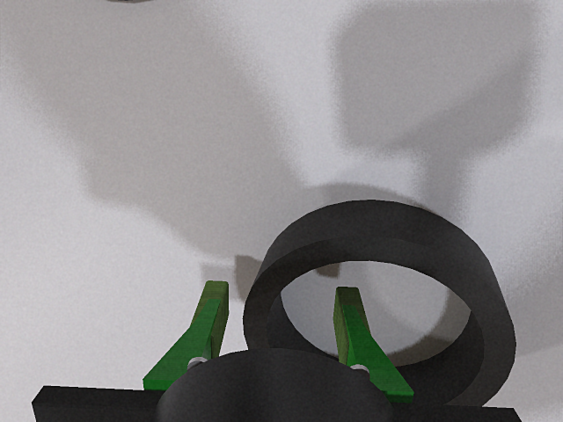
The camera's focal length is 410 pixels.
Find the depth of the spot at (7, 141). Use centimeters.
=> 16.8 cm.
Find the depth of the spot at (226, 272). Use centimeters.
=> 17.7 cm.
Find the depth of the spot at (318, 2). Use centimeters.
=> 11.8 cm.
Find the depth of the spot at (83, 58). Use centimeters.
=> 14.3 cm.
